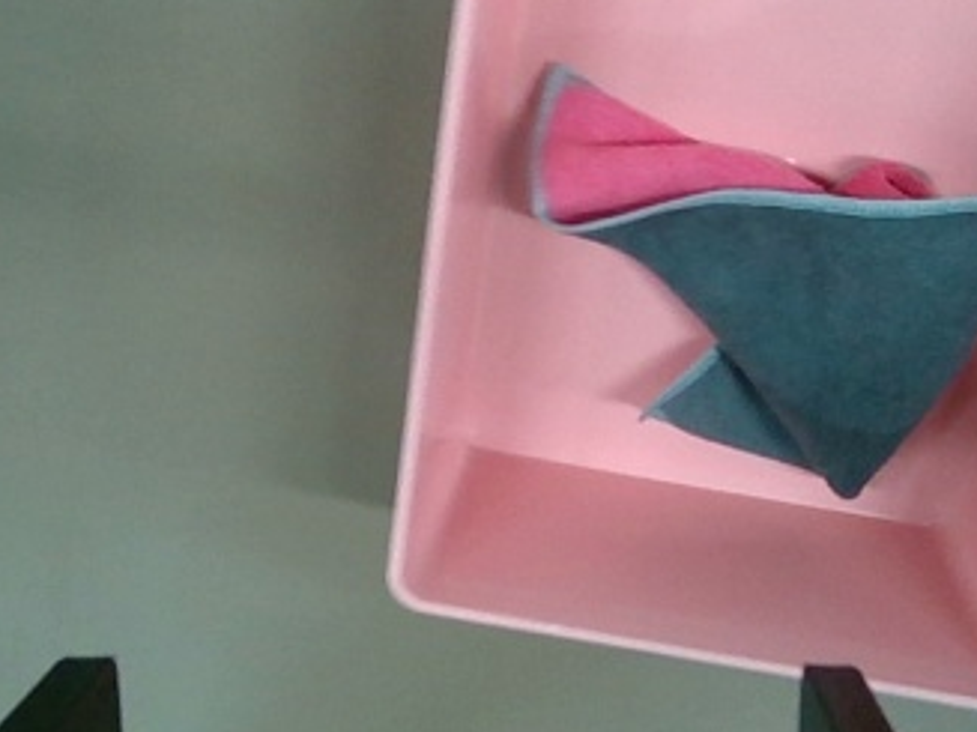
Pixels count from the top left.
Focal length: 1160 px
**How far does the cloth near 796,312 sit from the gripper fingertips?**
298mm

